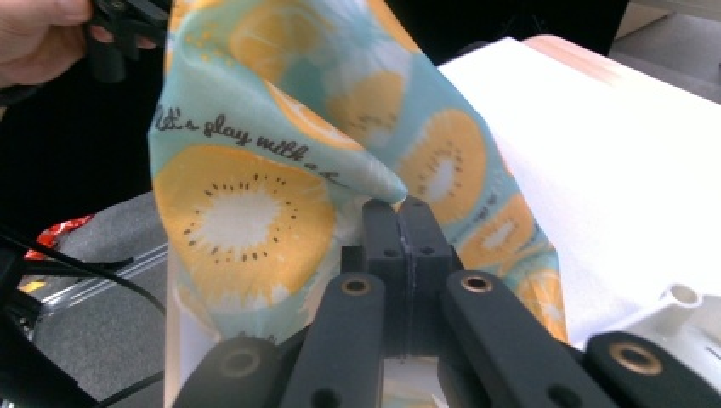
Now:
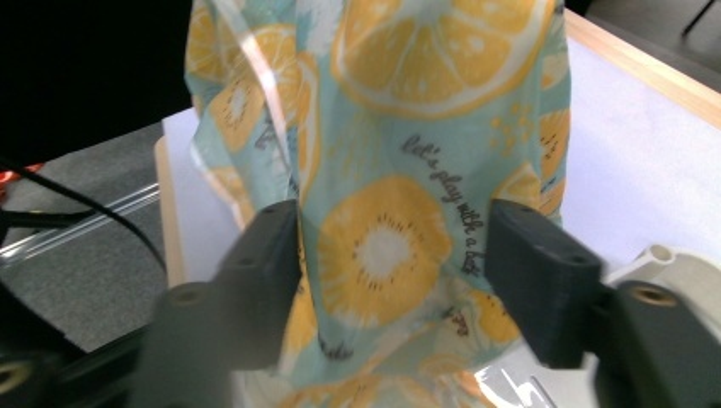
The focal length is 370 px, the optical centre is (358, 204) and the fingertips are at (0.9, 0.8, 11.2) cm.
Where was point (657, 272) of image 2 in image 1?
[685, 318]
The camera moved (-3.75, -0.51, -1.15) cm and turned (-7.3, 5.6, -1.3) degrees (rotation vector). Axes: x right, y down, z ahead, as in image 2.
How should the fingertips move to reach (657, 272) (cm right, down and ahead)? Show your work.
In image 1: (685, 318)
Lens distortion: small
Corrected for the turn = (685, 318) rotated by (7.3, -5.6, 1.3) degrees = (615, 268)
Shift in x = 615 - 657 = -42 px
Pixels from centre = 615 - 358 = 257 px
Depth = (focal length * move right - pixels from centre * move ahead) / shift = (370 * (-3.75) - 257 * (-1.15)) / (-42) = (-1387.5 - (-295.55)) / (-42) = -1091.95 / (-42) = 26.0 cm
Right of the camera ≈ 21.2 cm
Down from the camera ≈ 4.9 cm
From the fingertips = (right, down, depth) - fingertips = (21.2, 4.9, 26.0) - (0.9, 0.8, 11.2) = (20.3, 4.1, 14.8) cm
Is that point where the fingertips would close? no
